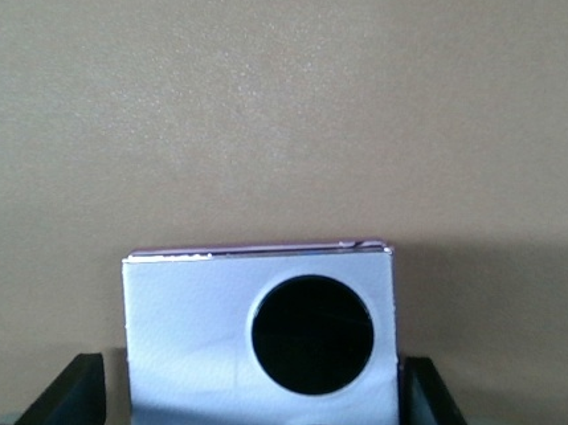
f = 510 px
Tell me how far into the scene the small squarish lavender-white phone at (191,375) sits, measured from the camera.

13.1 cm

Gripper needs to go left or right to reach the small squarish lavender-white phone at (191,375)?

Left

